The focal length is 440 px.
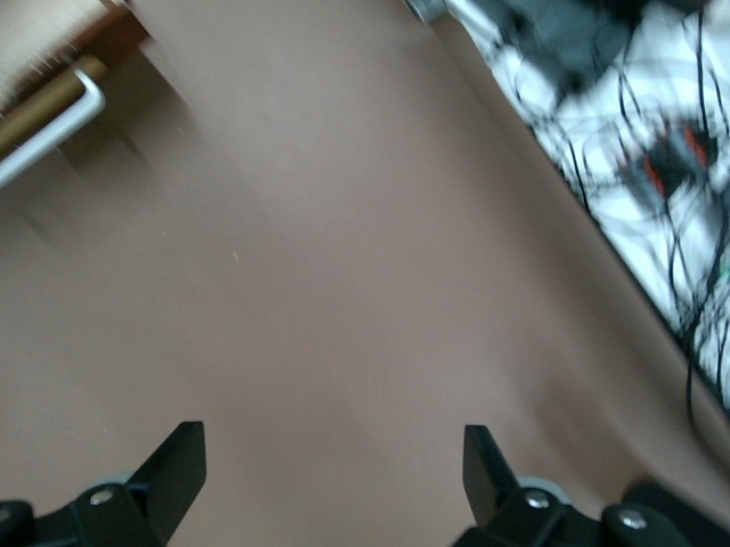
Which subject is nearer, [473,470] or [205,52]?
[473,470]

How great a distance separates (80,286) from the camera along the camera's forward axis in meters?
0.611

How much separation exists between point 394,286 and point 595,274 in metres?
0.315

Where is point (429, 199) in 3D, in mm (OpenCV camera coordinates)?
(90, -111, 649)

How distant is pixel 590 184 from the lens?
0.559 metres

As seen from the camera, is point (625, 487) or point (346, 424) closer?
point (346, 424)

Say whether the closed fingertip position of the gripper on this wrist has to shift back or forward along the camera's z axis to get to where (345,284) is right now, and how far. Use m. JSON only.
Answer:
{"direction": "forward", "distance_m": 0.482}

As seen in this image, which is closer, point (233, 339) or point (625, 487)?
point (233, 339)

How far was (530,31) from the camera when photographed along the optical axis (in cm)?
53.3

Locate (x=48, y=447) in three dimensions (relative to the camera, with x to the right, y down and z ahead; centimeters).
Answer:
(-45.2, 24.4, 61.8)

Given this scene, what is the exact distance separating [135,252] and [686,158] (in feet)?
2.420

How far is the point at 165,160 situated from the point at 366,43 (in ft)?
1.078

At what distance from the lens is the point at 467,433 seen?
142 millimetres

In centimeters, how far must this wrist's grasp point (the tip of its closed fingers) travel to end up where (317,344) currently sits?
48.9

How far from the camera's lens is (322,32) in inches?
24.50

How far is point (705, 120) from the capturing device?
537 millimetres

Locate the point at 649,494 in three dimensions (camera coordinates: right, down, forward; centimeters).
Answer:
(42.5, 33.0, 65.9)

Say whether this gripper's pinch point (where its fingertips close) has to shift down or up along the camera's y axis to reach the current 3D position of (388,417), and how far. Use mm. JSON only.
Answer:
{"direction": "down", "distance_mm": 154}

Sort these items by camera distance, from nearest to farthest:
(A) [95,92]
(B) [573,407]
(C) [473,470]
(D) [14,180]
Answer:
(C) [473,470] < (A) [95,92] < (D) [14,180] < (B) [573,407]

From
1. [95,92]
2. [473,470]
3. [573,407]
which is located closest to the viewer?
[473,470]

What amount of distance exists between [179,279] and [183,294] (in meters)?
0.022

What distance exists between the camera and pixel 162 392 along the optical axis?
63.0cm

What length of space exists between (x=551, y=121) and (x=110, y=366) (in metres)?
0.681

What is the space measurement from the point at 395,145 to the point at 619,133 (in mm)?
292

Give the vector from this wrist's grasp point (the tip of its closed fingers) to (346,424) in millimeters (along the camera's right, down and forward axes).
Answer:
(-22, 163, 493)

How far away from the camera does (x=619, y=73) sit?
0.538 metres

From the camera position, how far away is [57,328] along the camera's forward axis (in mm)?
611
